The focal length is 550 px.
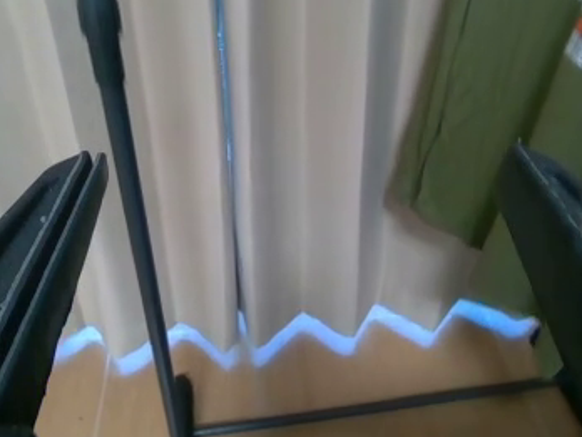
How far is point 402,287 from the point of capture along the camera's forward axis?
40.03 inches

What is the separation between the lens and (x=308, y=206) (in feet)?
2.729

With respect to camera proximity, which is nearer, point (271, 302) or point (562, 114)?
point (562, 114)

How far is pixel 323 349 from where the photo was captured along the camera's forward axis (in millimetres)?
1067

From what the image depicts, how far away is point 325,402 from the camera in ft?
3.253

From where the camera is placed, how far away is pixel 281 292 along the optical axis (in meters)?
0.942

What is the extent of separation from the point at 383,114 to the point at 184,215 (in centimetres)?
31.7

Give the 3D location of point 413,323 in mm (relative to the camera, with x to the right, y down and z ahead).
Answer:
(241, 205, 1100)

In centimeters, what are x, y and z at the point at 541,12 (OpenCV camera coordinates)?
(24.1, -19.9, 52.8)

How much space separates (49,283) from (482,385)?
3.436ft

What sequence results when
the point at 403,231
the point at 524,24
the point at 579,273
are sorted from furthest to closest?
the point at 403,231, the point at 524,24, the point at 579,273

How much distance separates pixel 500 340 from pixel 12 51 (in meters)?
0.986

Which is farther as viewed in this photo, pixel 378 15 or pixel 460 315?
pixel 460 315

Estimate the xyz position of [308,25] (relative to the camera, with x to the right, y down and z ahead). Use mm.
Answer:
(21, -230, 643)

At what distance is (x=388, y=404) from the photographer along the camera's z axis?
0.995 metres

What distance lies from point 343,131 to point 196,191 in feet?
0.718

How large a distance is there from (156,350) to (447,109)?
1.361 feet

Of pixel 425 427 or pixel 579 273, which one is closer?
pixel 579 273

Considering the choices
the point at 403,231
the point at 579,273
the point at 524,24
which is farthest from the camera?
the point at 403,231

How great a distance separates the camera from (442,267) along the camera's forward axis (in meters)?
0.983

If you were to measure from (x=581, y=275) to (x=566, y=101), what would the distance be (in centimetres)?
48.8

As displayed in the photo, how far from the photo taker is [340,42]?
2.143 ft

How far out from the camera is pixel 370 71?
0.675m
